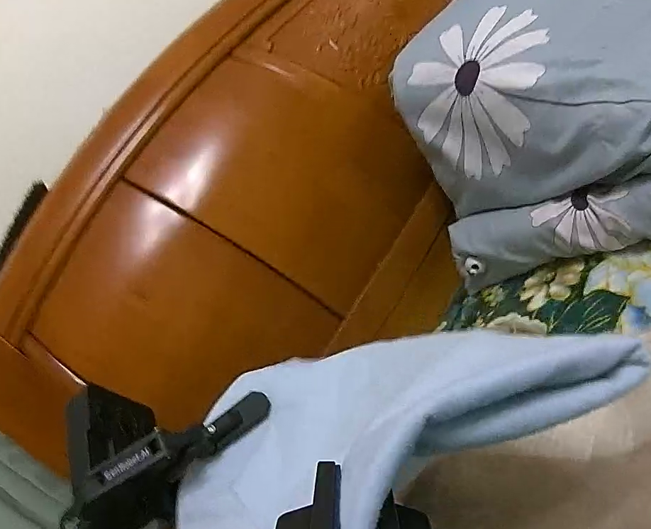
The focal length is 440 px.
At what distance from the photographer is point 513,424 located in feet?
0.313

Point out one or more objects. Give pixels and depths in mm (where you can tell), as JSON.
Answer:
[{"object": "beige garment", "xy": [594, 498]}, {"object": "wooden headboard", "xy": [220, 178], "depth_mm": 589}]

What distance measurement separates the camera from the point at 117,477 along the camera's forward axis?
21.9cm

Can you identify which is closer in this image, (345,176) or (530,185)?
(530,185)

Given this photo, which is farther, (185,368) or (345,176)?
(345,176)

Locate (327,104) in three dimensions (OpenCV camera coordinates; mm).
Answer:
(1, -244, 630)

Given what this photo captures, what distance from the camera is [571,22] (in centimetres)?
39.2

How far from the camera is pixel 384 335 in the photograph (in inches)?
24.24

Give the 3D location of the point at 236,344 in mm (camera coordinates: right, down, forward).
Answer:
(-116, 101, 552)

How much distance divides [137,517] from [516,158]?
485 millimetres

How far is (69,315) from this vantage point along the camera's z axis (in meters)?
0.529

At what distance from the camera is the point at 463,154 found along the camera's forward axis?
0.498 m

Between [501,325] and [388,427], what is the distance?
42.5 cm

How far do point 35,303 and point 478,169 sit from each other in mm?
616

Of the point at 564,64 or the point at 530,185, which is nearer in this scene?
the point at 564,64

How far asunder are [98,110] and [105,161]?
24.1 centimetres

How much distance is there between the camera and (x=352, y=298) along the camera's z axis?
23.86 inches

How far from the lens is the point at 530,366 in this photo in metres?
0.096
